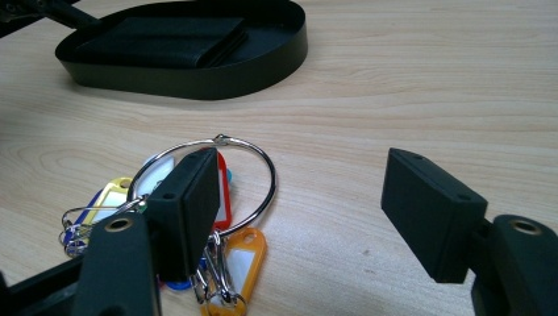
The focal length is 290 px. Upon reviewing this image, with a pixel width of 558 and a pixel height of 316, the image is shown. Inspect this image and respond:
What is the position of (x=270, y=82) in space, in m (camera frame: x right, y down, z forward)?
(-0.006, -0.065, 0.243)

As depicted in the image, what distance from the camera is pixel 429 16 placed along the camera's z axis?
0.293 meters

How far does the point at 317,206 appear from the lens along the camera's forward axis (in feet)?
0.512

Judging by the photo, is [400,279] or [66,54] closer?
[400,279]

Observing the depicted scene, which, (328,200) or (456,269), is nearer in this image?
(456,269)

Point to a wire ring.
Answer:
[252, 166]

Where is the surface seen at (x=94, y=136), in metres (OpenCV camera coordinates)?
(-0.153, -0.019, 0.237)

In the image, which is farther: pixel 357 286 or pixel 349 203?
pixel 349 203

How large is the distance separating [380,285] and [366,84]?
6.14 inches

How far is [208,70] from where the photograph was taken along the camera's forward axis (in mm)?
224

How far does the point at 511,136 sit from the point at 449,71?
0.253 feet

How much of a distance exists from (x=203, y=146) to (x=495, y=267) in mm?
178

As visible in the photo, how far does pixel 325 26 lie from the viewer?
313 millimetres

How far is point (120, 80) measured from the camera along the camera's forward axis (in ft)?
0.889

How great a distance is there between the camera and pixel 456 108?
19.2 centimetres

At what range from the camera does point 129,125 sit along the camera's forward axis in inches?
9.44

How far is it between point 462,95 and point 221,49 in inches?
8.34

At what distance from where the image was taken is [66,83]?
0.317m
